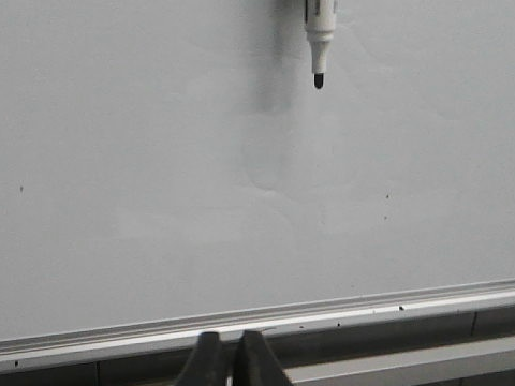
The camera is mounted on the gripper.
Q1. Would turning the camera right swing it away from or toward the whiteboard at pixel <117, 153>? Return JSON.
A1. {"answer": "away from"}

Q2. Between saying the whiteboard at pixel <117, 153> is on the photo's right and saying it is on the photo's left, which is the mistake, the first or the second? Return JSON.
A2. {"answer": "the first"}

